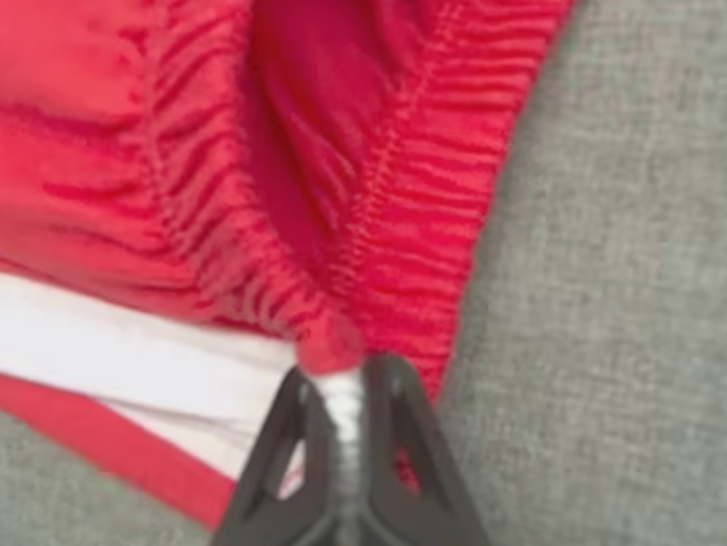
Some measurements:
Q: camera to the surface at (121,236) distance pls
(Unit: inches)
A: 5.1in
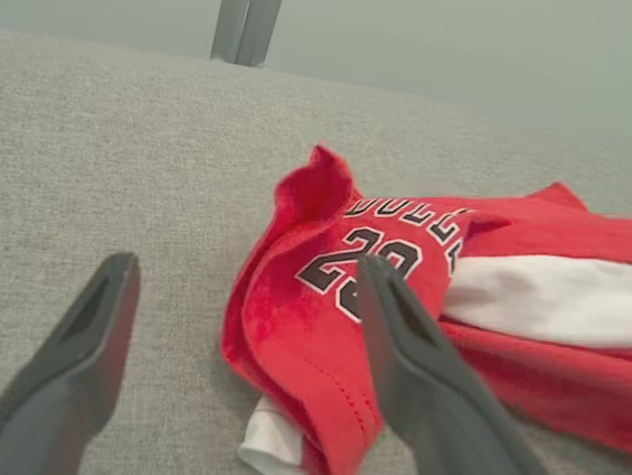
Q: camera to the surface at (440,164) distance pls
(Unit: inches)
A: 13.1in
